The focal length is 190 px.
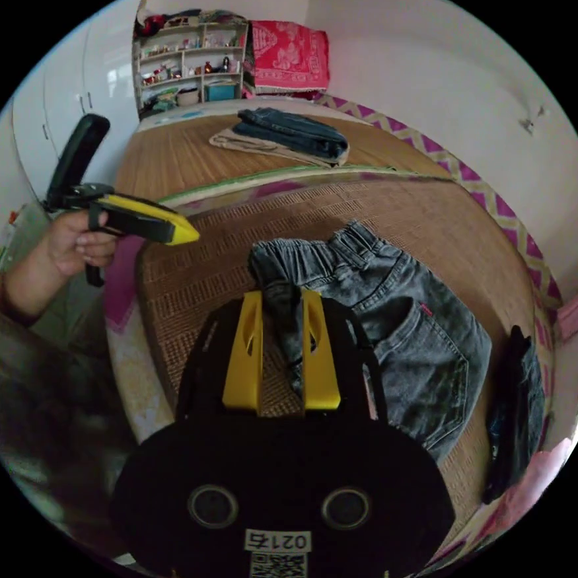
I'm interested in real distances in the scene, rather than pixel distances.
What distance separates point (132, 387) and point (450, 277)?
766 millimetres

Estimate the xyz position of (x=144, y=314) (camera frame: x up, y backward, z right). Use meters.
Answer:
(-0.043, -0.261, -0.245)

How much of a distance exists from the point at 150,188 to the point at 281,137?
490mm

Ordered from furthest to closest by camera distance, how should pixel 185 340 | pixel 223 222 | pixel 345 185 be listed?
1. pixel 345 185
2. pixel 223 222
3. pixel 185 340

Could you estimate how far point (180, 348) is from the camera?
24.6cm

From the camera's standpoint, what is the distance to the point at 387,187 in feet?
2.026

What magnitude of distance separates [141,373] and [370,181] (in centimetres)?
86.1

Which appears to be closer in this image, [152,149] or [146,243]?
[146,243]

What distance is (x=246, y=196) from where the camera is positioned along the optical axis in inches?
17.67

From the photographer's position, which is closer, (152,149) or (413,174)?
(152,149)

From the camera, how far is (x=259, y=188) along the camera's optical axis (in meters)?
0.476

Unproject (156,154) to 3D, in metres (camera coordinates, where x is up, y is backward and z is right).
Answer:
(0.569, -0.546, -0.558)

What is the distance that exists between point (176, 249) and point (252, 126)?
60.1 cm

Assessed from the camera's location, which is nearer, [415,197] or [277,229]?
[277,229]

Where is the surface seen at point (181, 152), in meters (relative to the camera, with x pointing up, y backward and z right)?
(0.552, -0.558, -0.431)

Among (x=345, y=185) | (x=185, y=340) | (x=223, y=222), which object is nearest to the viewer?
(x=185, y=340)

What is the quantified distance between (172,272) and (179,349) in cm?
14.5

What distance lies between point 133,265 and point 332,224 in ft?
1.501

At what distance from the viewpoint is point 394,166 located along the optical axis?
2.615 feet

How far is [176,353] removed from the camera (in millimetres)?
243

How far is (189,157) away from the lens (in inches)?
21.00

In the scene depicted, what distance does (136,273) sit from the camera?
293mm

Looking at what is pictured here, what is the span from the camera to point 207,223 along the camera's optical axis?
37.5 centimetres
